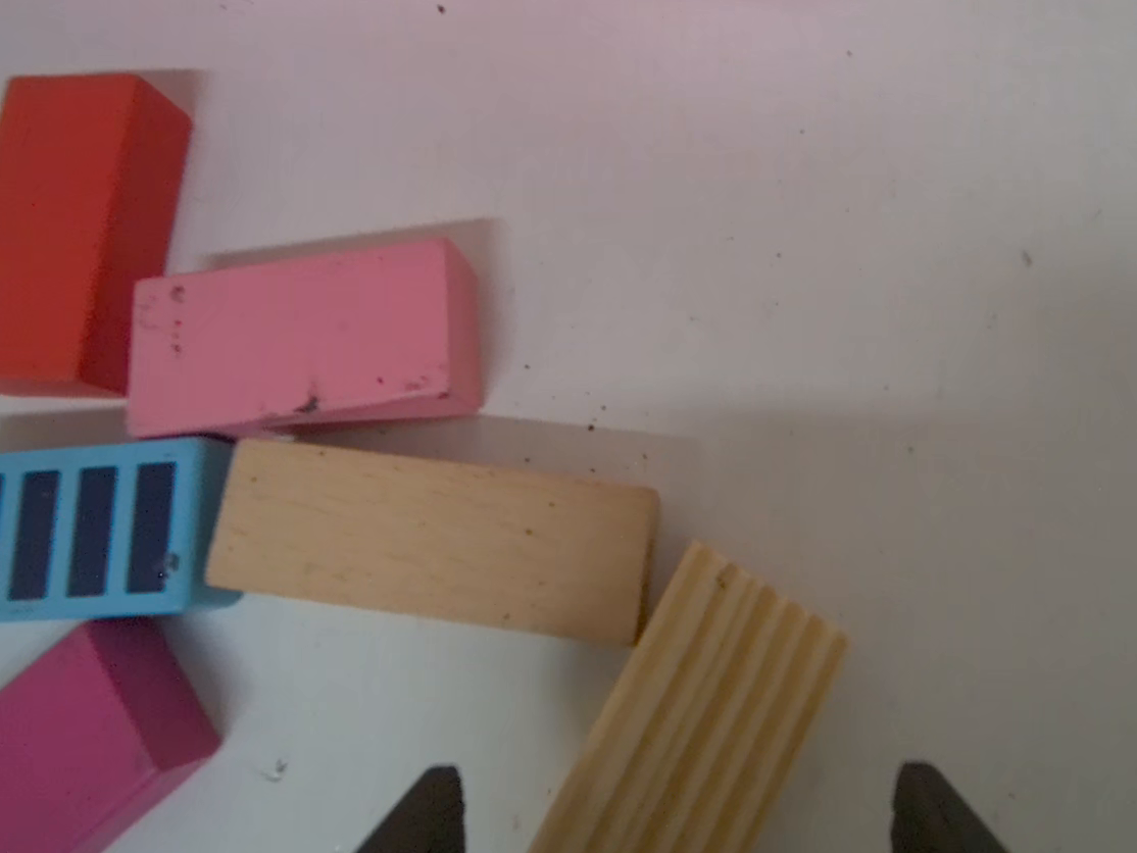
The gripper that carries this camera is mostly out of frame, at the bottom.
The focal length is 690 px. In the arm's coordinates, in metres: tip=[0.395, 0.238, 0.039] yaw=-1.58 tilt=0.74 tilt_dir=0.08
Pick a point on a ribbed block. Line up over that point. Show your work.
Ribbed block: pixel (720, 667)
Spot straight below the gripper: (676, 792)
Error right in the image: about 0.008 m
Error up in the image: about 0.017 m
Image right, in the arm's axes = (cos(yaw), sin(yaw)) = (cos(-1.58), sin(-1.58)) = (-0.009, -1.000)
Image up, in the arm's axes = (-sin(yaw), cos(yaw)) = (1.000, -0.009)
Move = error right * image right + error up * image up = 0.008 * (-0.009, -1.000) + 0.017 * (1.000, -0.009) = (0.017, -0.008) m
Goal = tip + move = (0.395, 0.238) + (0.017, -0.008) = (0.412, 0.230) m
Distance to move = sqrt(0.017^2 + (-0.008)^2) = 0.019 m
Lined up before moving (within 0.02 m)? 0.019 < 0.02, so yes
